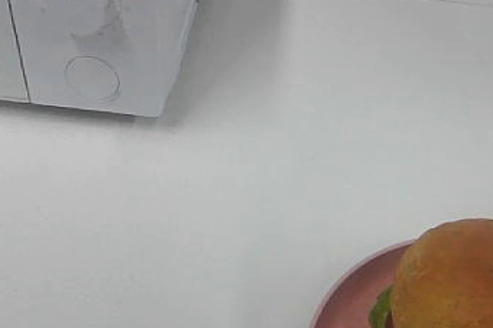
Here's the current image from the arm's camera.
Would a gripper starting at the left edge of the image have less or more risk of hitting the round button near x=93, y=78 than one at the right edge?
more

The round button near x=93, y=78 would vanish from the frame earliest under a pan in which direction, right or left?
right

